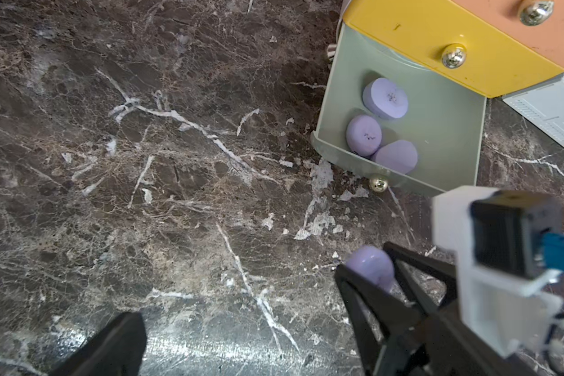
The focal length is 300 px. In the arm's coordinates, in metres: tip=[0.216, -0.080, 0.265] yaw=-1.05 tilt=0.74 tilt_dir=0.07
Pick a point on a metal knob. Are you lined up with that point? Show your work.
Metal knob: at (536, 5)
Going straight down, the gripper lands at: (199, 249)
Offset right in the picture ≈ 0.218 m
Offset up in the picture ≈ 0.181 m
Picture right, in the arm's axes = (cos(yaw), sin(yaw)) = (cos(-1.05), sin(-1.05)) = (0.498, -0.867)
Picture up, in the arm's axes = (-sin(yaw), cos(yaw)) = (0.867, 0.498)
Move = offset right × picture right + offset up × picture up = 0.218 × (0.498, -0.867) + 0.181 × (0.867, 0.498) = (0.265, -0.099) m
Target = tip + move = (0.216, -0.080) + (0.265, -0.099) = (0.481, -0.179) m
Length of the move = √(0.265² + (-0.099)²) = 0.283 m
Lined up (within 0.02 m)? 0.283 ≥ 0.02, so no
